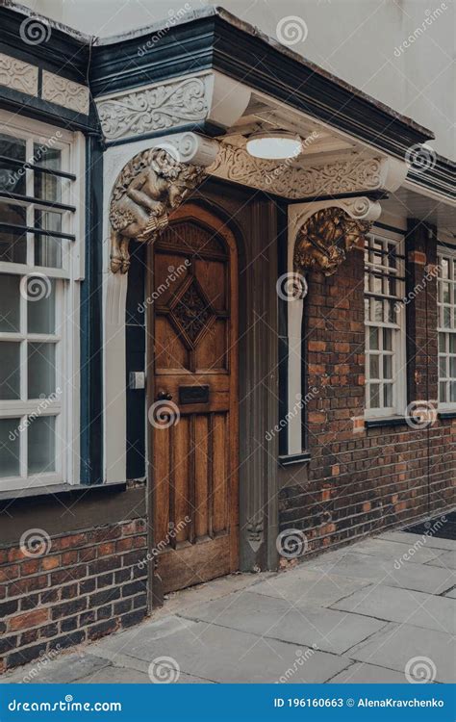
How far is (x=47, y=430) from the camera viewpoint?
4.56 m

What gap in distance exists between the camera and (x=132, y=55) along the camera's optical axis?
4434mm

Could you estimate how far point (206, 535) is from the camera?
590cm

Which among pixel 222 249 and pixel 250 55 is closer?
pixel 250 55

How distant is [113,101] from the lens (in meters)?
4.62

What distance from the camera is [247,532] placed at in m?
6.16

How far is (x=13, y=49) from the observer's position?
420 centimetres

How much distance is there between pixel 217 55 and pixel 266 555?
375 centimetres

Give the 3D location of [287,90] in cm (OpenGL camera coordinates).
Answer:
(35, 157, -468)

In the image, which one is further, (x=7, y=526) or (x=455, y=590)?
(x=455, y=590)

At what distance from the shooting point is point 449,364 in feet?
31.2

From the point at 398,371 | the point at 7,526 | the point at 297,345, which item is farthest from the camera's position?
the point at 398,371

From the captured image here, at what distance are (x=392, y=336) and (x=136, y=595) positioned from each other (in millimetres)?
4482

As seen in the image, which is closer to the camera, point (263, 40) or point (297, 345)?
point (263, 40)

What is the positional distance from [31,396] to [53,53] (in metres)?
1.88

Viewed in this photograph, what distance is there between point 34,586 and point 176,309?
2.12 m

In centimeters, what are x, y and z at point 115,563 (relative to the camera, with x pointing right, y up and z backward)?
(-67, -121, -479)

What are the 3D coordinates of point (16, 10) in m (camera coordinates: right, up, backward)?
(-1.07, 1.77, -4.06)

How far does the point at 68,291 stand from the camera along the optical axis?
4637 mm

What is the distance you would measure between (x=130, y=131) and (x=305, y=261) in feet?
7.57

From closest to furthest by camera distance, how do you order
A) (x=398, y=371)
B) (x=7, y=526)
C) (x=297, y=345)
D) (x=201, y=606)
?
(x=7, y=526) → (x=201, y=606) → (x=297, y=345) → (x=398, y=371)

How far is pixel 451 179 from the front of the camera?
7504 mm

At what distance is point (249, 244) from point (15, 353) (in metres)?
2.32
